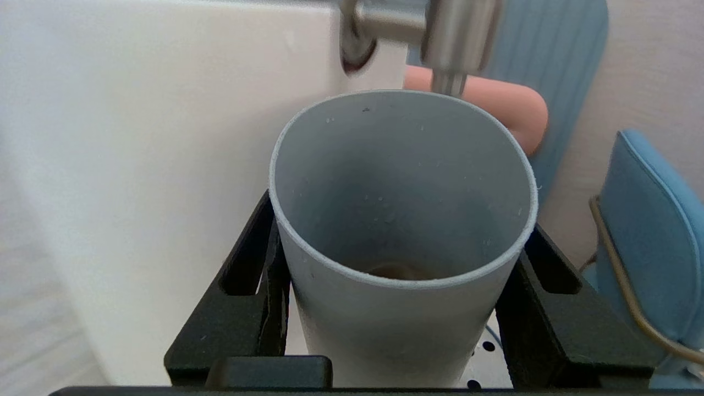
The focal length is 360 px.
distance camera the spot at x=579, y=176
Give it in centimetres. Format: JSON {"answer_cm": 114.4}
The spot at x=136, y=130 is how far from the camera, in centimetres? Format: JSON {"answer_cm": 13.0}
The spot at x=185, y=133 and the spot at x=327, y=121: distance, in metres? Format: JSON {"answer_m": 0.056}
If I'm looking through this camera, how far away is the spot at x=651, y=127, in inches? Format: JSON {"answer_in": 40.3}
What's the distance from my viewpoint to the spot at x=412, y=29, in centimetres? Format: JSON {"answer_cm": 13.5}
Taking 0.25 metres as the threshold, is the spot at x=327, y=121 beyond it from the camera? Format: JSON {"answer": false}
